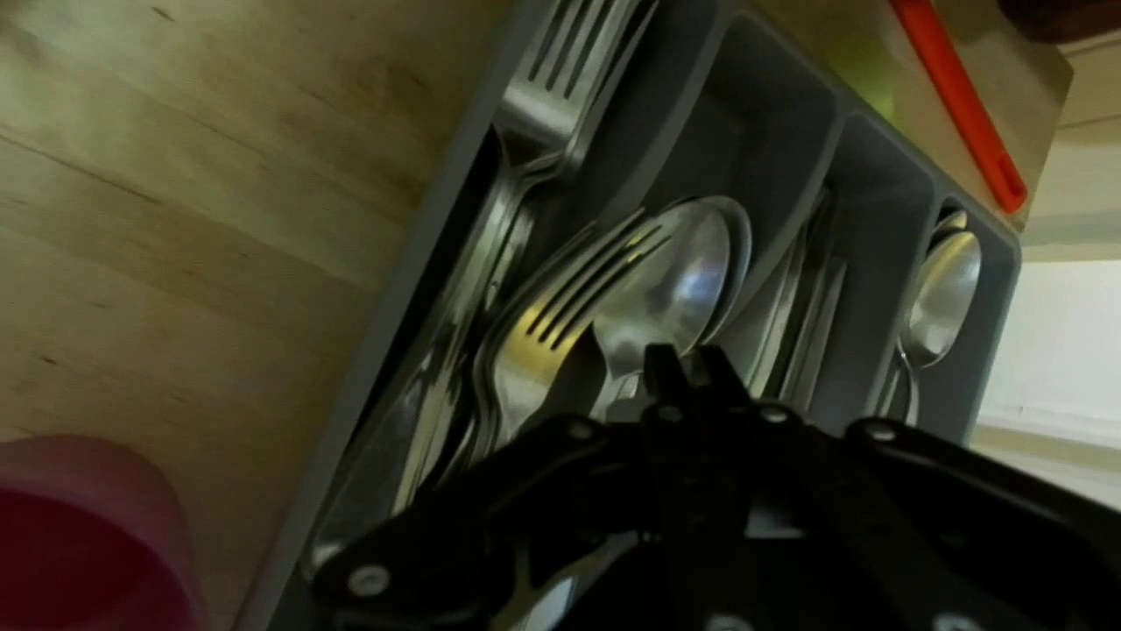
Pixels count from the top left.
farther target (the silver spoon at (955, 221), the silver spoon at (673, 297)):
the silver spoon at (955, 221)
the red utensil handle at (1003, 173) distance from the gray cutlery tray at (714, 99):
206 mm
